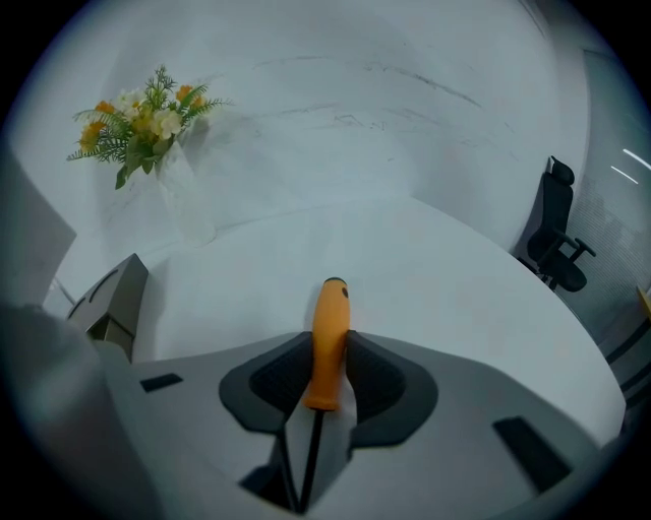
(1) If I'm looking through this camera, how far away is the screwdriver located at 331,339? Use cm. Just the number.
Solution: 10.1
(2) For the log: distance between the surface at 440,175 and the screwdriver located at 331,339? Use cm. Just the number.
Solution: 50.2
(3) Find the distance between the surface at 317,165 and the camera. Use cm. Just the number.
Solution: 28.4
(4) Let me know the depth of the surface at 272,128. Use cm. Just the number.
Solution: 22.2
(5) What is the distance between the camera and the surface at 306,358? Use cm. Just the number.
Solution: 9.4
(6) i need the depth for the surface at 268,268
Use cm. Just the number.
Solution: 18.5
